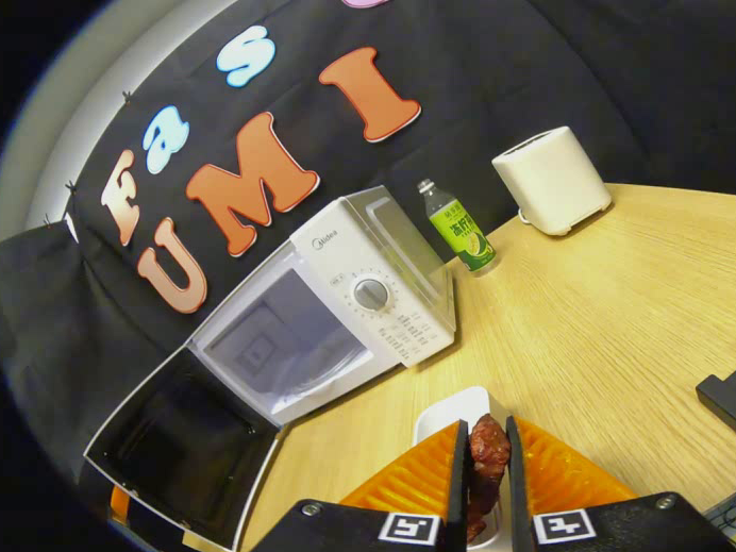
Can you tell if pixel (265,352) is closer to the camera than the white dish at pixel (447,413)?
No.
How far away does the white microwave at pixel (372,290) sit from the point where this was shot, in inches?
Roughly 15.6 in.
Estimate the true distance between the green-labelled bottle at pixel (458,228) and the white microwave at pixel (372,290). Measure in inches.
My estimate is 9.7 in.
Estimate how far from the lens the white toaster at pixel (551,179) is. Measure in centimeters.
It's roughly 40.7 cm from the lens.
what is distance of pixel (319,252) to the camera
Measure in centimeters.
Looks like 39.9 cm.
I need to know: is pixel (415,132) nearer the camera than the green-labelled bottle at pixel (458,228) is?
No.
